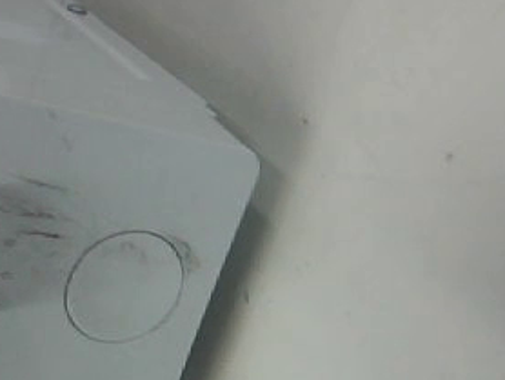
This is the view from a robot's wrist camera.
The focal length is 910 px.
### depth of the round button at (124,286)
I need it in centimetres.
25.2

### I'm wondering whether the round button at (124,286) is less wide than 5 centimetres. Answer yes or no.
yes

